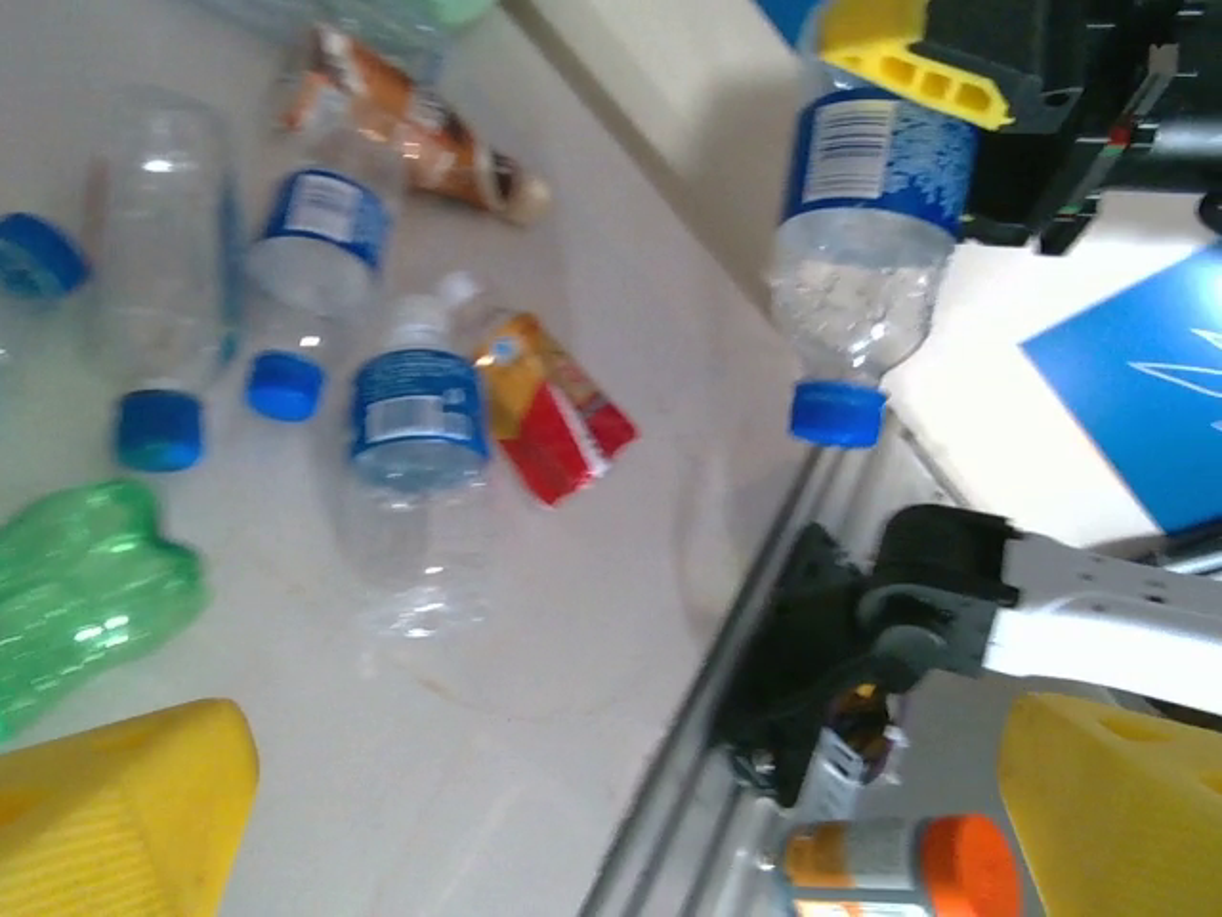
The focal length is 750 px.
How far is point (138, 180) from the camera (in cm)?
29.9
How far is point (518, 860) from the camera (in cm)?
33.2
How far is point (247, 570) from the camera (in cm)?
31.2
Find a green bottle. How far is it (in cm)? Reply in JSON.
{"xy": [96, 591], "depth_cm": 23.0}
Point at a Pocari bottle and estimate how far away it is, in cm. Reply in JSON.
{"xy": [881, 172], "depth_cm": 22.8}
